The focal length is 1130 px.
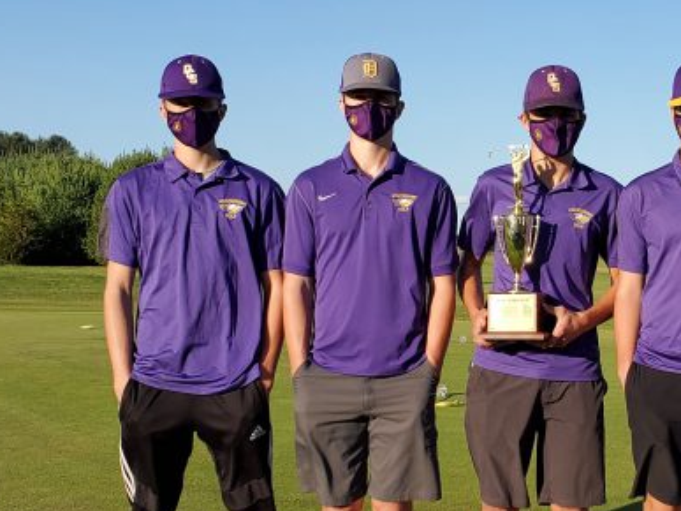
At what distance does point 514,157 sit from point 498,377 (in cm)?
84

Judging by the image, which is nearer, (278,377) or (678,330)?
(678,330)

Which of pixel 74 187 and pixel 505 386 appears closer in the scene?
pixel 505 386

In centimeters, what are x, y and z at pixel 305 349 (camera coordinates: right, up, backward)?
(-13, -36, -438)

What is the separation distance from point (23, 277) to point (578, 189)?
47.9 meters

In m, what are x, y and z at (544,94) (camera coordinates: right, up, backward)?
(0.76, 0.61, -4.19)

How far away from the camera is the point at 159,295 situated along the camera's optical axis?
14.3ft

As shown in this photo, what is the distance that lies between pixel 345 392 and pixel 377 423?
0.57 feet

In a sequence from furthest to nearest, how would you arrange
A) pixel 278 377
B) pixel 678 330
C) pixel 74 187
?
pixel 74 187 → pixel 278 377 → pixel 678 330

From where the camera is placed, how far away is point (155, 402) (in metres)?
4.36

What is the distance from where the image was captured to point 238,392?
429 centimetres

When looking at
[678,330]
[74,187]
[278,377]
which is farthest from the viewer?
[74,187]

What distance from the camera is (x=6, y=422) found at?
10.3m

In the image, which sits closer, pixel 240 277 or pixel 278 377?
pixel 240 277

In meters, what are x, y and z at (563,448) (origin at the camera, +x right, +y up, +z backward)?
(0.83, -0.72, -4.13)

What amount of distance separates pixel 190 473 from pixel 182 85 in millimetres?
4076

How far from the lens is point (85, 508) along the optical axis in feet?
22.4

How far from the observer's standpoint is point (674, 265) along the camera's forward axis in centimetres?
399

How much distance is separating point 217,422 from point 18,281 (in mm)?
46559

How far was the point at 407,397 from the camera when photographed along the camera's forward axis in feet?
14.0

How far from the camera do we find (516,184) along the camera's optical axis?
13.5 ft

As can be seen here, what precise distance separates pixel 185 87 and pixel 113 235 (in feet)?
2.02

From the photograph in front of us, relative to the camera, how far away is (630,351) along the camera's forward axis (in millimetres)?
4172
